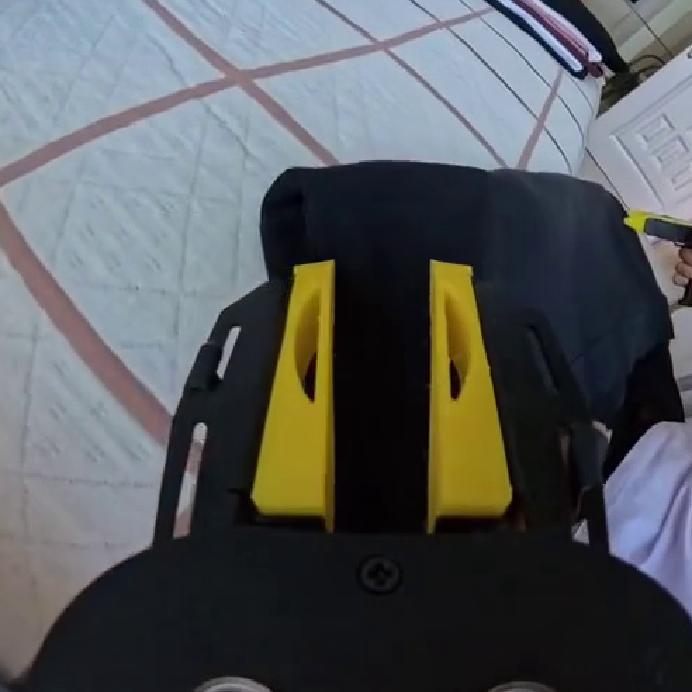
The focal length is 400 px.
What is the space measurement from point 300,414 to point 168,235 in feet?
0.487

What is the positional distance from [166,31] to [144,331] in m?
0.232

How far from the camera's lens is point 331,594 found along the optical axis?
5.1 cm

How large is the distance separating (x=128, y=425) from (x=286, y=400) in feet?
0.361

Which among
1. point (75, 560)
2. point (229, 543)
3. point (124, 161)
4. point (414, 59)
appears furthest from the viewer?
point (414, 59)

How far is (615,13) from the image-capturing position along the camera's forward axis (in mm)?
2038

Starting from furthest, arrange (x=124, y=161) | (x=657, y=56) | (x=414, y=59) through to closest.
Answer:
(x=657, y=56)
(x=414, y=59)
(x=124, y=161)

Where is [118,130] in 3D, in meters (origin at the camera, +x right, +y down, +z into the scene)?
(-0.135, -0.119, 0.185)

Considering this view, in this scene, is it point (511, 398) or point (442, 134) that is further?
point (442, 134)

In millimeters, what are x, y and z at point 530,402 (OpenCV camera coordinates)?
(39, 13, 79)

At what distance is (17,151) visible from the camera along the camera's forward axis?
15.5 centimetres

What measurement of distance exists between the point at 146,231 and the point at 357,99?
8.15 inches

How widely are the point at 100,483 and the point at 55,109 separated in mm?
207

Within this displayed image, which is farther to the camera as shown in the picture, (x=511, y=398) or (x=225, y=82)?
(x=225, y=82)

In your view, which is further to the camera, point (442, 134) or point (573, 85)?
point (573, 85)

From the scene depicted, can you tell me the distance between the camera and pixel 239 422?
0.079 metres

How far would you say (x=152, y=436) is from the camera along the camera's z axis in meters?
0.159

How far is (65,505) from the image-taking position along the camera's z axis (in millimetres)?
134

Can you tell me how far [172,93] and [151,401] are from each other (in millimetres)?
192

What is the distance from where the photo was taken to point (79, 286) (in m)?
0.159

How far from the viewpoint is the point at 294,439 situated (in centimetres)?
7.7

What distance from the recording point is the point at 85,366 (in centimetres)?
15.2

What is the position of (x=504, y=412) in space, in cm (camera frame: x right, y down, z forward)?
(3.2, 1.5, 7.8)
